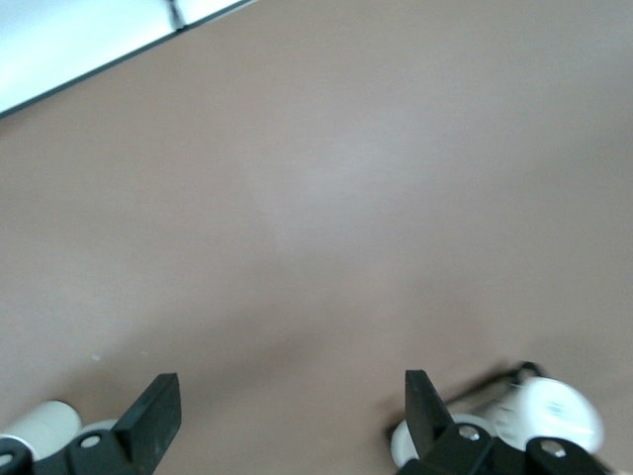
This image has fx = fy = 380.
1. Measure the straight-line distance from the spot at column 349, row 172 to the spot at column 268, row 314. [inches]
~9.4 inches
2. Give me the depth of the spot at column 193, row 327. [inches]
Roughly 22.2 inches from the viewpoint.
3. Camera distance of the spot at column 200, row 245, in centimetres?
The depth is 55.7 centimetres.
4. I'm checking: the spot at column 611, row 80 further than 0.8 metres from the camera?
Nope.
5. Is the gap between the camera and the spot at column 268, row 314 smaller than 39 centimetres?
Nope.
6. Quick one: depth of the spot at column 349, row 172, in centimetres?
Estimated at 55.9 centimetres.
